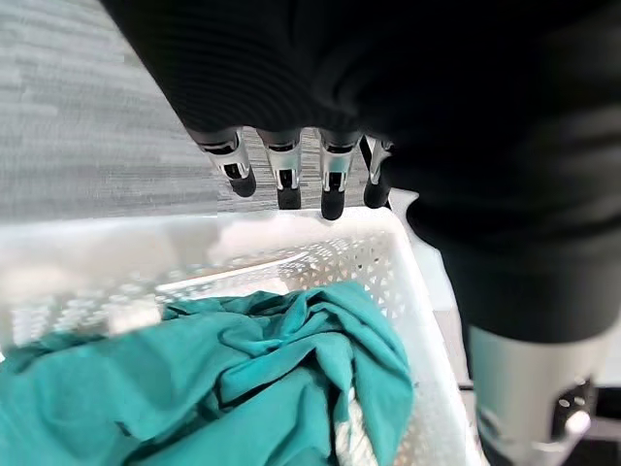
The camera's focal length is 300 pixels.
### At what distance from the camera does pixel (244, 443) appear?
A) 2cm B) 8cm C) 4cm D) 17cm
D)

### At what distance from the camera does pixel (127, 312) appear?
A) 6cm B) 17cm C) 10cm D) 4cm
B)

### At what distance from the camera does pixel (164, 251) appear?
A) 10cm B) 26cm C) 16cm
C)

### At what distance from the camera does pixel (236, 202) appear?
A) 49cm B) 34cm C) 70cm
C)

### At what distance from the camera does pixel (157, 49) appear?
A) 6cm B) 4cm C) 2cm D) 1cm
A)

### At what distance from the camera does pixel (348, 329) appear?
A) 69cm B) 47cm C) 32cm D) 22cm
D)

